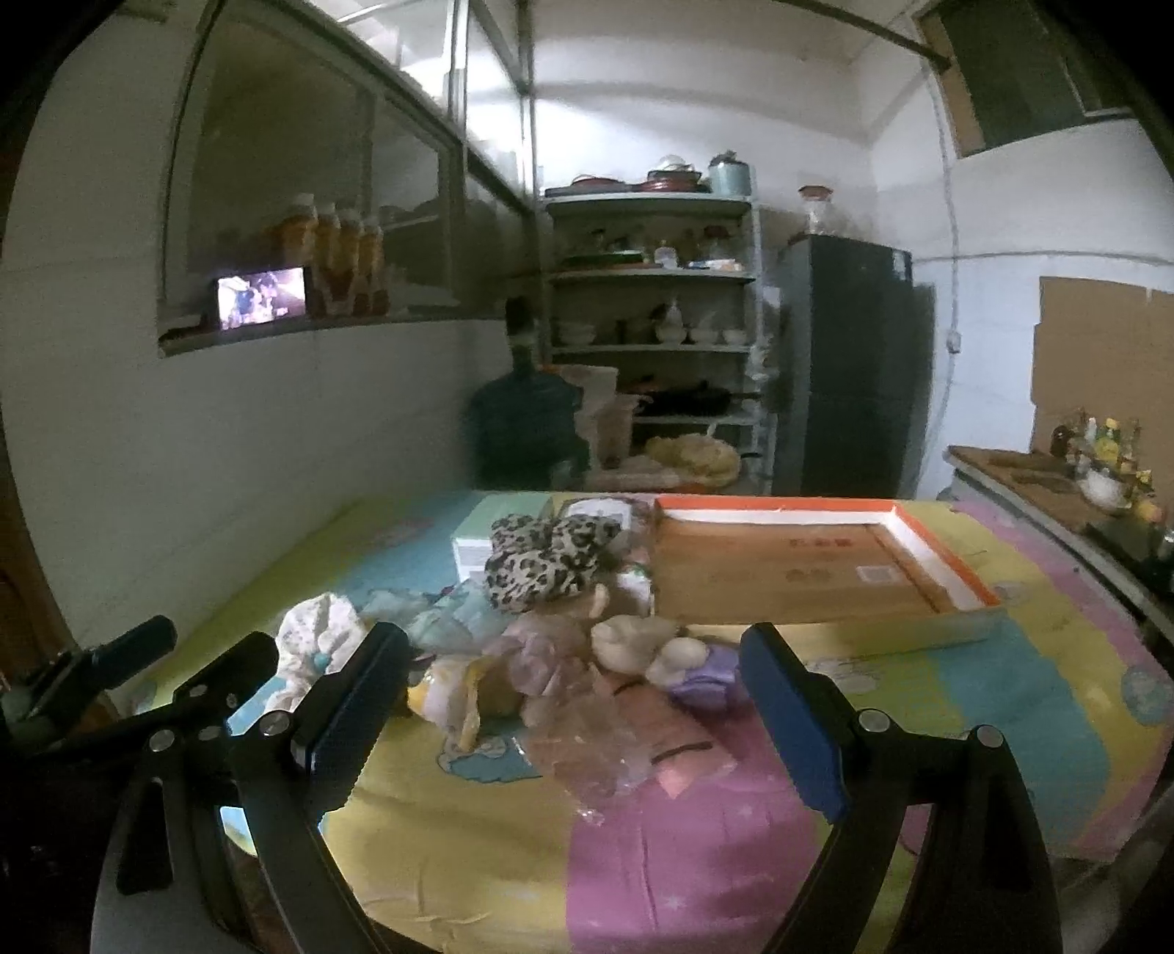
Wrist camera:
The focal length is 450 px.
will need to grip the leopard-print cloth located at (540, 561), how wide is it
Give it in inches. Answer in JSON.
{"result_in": 2.8}
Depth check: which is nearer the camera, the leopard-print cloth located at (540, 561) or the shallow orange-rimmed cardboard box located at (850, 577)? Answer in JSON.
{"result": "leopard-print cloth"}
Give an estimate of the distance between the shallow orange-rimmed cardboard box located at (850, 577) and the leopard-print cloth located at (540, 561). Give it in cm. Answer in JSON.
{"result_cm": 29.1}
